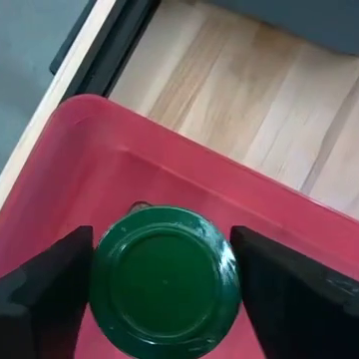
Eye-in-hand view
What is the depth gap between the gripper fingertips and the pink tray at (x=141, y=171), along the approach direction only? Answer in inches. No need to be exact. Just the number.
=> 4
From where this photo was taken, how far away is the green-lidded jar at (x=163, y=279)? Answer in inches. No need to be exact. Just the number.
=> 4
